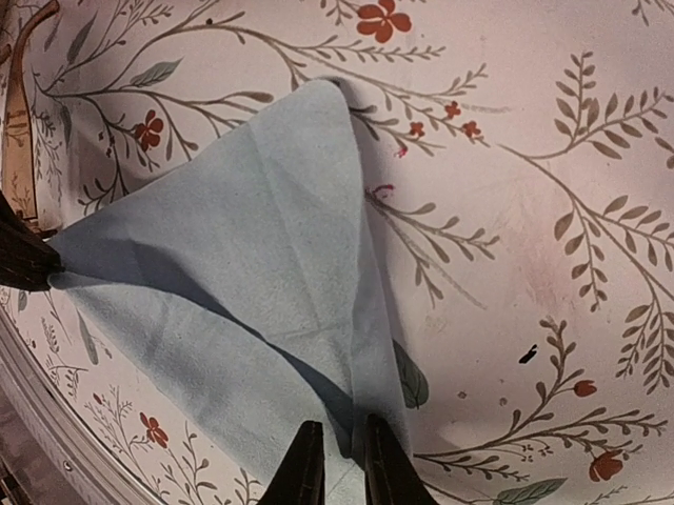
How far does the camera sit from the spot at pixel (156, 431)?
approximately 0.138m
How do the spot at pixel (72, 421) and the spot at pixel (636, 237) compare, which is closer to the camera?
the spot at pixel (636, 237)
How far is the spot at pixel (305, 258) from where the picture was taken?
approximately 0.095m
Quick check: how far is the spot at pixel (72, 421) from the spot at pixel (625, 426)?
approximately 0.291m
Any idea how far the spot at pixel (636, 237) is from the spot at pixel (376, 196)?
approximately 0.067m
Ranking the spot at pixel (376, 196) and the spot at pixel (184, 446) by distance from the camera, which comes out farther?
the spot at pixel (184, 446)
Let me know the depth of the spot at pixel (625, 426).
approximately 0.071m
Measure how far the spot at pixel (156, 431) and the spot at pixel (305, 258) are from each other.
approximately 0.120m
